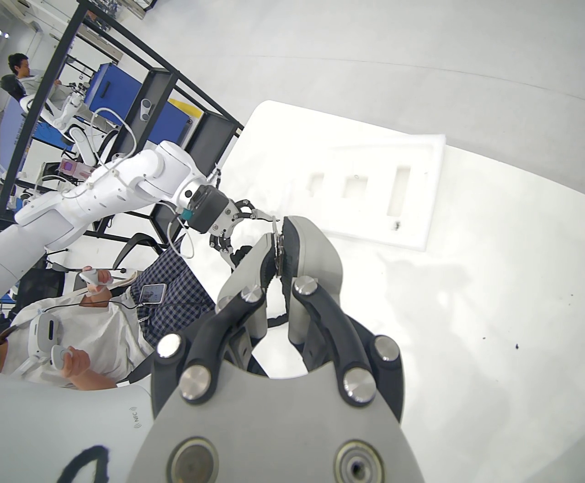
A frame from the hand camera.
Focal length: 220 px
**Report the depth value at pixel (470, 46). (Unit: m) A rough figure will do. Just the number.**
0.97

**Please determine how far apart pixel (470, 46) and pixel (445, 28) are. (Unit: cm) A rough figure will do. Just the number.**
20

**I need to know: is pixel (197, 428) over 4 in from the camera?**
no

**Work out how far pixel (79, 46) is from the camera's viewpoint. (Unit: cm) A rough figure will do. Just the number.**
290

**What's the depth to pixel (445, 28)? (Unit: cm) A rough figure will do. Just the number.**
105

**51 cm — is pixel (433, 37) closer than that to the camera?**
no

